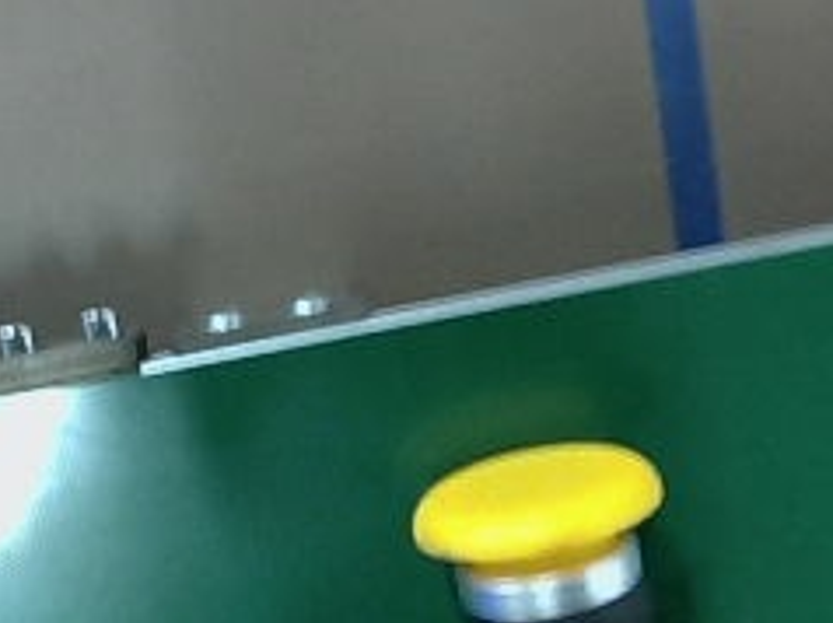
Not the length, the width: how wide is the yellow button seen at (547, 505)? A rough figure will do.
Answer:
The real width of the yellow button seen at (547, 505) is roughly 2 cm.
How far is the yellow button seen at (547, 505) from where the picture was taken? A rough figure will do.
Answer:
The range from the camera to the yellow button seen at (547, 505) is 27 cm.
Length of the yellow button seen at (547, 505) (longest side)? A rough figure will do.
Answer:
Measured end to end, the yellow button seen at (547, 505) is approximately 4 cm.
